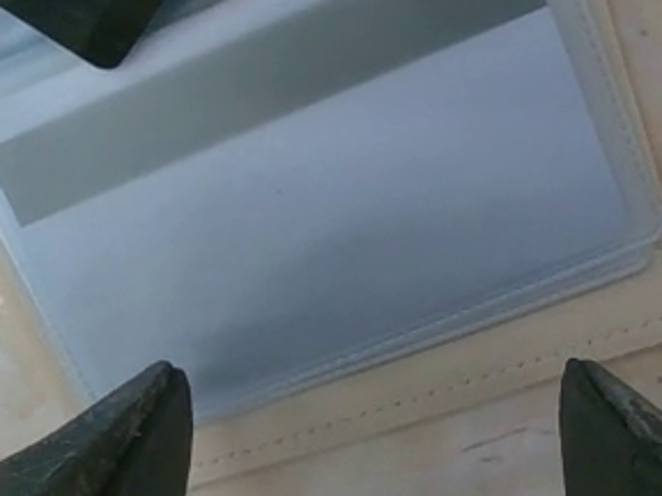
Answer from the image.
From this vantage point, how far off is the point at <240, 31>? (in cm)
15.2 centimetres
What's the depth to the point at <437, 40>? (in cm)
15.0 centimetres
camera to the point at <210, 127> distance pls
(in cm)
15.7 centimetres
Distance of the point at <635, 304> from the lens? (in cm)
16.0 centimetres
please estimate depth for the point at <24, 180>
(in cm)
16.2 centimetres
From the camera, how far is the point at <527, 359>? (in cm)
16.5 centimetres
